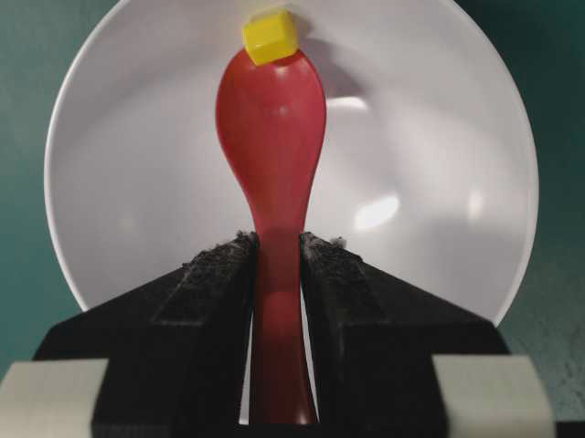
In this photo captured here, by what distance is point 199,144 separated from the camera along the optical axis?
0.232 metres

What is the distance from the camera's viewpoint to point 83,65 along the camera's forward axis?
0.197m

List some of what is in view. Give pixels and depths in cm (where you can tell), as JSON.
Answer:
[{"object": "spoon", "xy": [272, 118]}, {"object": "bowl", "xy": [119, 200], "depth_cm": 21.3}]

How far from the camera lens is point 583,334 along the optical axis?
255mm

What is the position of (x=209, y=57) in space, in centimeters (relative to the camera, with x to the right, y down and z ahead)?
(-2.9, -6.2, 21.8)

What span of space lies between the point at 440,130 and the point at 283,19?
73 millimetres

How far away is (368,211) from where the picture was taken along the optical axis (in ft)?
0.800

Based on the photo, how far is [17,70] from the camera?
0.265 metres

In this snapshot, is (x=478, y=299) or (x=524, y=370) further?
(x=478, y=299)

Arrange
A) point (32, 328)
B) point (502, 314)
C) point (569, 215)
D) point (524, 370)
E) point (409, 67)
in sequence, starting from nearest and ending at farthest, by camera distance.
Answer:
point (524, 370) < point (502, 314) < point (409, 67) < point (569, 215) < point (32, 328)

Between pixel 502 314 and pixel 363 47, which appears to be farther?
pixel 363 47

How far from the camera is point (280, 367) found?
14.9cm

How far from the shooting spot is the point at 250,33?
0.601 feet

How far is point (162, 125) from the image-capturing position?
0.222 meters

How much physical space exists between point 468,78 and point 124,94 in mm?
119

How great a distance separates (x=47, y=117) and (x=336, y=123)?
131 mm

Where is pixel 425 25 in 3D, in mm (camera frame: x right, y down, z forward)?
(43, -64, 187)

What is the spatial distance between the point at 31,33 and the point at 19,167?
0.060 metres
